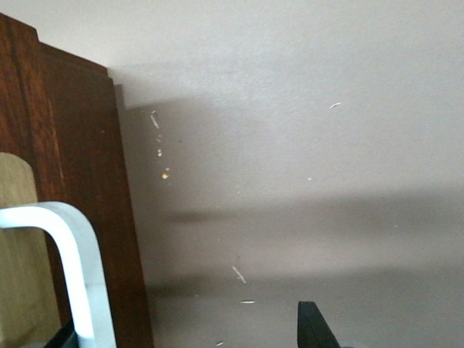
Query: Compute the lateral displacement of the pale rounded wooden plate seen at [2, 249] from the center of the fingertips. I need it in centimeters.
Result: Left by 7.5 cm
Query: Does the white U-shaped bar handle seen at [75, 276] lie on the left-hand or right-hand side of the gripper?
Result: Left
